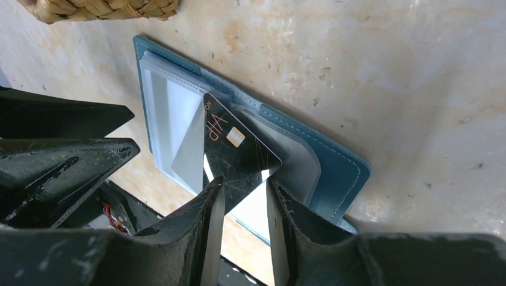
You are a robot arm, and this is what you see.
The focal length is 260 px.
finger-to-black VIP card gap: 0.016 metres
